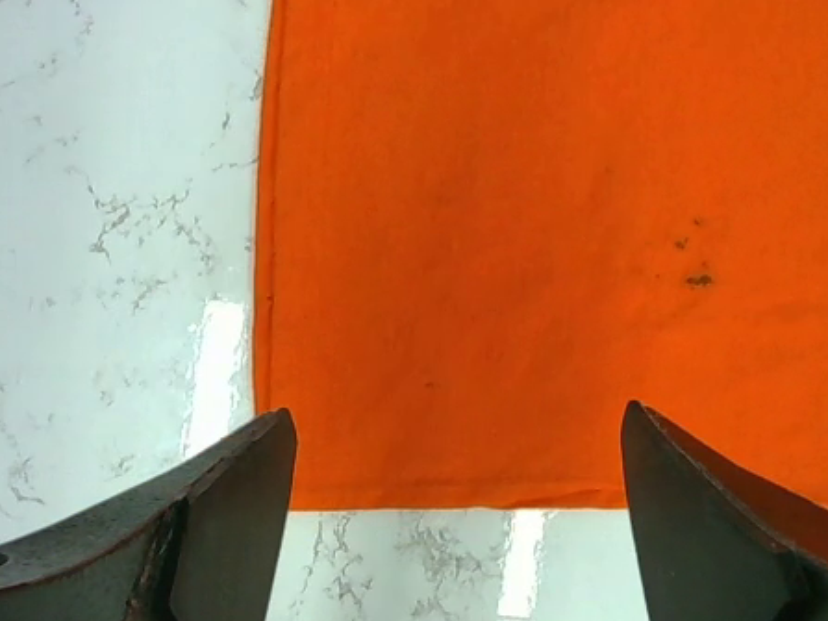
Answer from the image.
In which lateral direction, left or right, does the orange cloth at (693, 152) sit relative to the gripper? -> Right.
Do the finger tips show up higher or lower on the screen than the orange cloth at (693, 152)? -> Lower.
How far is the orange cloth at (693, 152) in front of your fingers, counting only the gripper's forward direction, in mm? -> ~218 mm.
